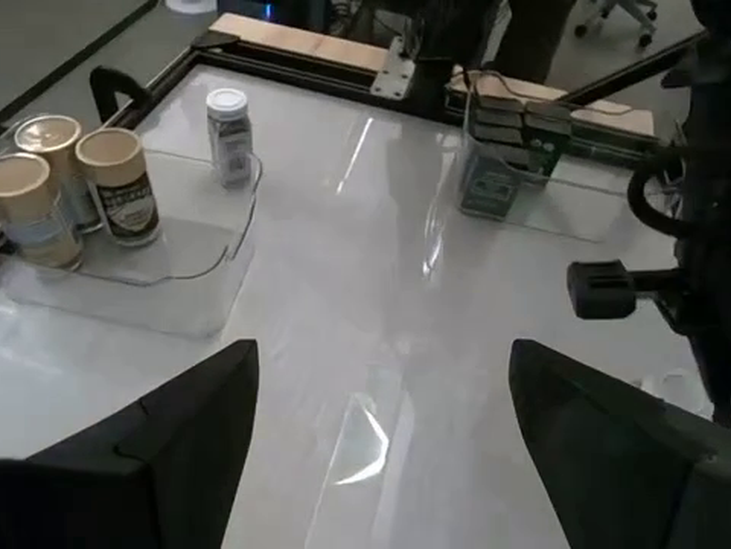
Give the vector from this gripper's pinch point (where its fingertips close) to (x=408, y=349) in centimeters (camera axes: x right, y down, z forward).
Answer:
(3.7, 5.5, 38.1)

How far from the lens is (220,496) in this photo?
80 millimetres

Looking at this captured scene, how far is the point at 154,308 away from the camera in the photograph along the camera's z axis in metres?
0.48

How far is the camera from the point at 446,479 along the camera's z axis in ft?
1.36

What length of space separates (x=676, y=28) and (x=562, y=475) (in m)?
4.08

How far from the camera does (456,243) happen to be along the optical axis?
59.3cm

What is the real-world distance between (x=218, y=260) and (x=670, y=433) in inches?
20.04

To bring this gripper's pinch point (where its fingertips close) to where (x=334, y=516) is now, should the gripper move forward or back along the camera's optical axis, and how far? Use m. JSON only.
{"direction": "forward", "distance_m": 0.276}

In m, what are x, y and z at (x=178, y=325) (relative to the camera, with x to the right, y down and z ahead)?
(-0.183, 0.050, 0.475)

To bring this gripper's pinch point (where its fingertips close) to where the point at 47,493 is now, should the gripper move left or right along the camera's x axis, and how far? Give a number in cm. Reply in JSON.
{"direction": "left", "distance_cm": 3.1}

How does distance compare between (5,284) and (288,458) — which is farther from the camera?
(5,284)

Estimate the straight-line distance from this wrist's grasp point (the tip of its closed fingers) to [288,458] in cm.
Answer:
33.5

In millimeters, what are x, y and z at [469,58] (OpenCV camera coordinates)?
(139, -289, 669)

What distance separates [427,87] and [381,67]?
11.7cm

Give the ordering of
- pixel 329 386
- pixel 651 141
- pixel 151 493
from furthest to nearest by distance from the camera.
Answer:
pixel 651 141 > pixel 329 386 > pixel 151 493

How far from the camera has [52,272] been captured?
0.48 meters

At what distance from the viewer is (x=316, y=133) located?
698 millimetres

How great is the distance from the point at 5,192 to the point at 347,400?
1.131 ft

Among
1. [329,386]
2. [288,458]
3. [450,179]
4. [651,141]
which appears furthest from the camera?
[651,141]

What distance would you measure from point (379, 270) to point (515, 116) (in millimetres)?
263

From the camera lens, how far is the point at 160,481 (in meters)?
0.06

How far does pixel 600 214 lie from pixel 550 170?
88 mm

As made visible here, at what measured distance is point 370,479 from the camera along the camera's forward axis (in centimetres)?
40.7

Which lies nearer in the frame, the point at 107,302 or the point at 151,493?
the point at 151,493

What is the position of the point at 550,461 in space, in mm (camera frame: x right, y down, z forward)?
(33, 33, 89)

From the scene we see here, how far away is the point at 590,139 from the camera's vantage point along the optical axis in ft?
2.44

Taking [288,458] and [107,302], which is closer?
[288,458]
